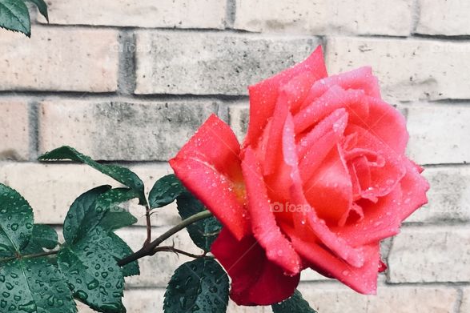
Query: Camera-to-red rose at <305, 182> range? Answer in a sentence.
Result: In this image, the depth of the red rose at <305, 182> is roughly 37.5 centimeters.
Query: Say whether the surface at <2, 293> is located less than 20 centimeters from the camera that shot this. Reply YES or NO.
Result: NO
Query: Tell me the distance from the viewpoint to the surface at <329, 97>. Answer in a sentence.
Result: Judging by eye, the surface at <329, 97> is 38.9 centimeters from the camera.
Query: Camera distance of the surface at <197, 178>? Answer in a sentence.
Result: The camera is separated from the surface at <197, 178> by 37.7 centimeters.
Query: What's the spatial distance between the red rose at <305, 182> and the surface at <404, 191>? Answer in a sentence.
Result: The surface at <404, 191> lies at a distance from the red rose at <305, 182> of about 6.2 centimeters.
